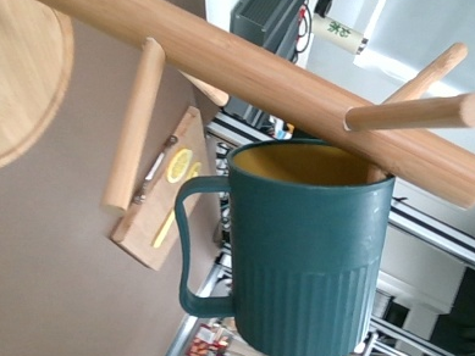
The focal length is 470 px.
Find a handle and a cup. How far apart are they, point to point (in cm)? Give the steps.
Handle: at (197, 306), depth ≈ 25.8 cm
Cup: at (308, 216), depth ≈ 19.4 cm
Difference in the image plane ≈ 7.6 cm
Depth difference = 25.8 - 19.4 = 6.4 cm
Total distance = √(difference in the image plane² + depth difference²) = √(7.6² + 6.4²) = 9.9 cm
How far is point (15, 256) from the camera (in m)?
0.452
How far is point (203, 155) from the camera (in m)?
0.893
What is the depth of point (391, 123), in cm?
16.7
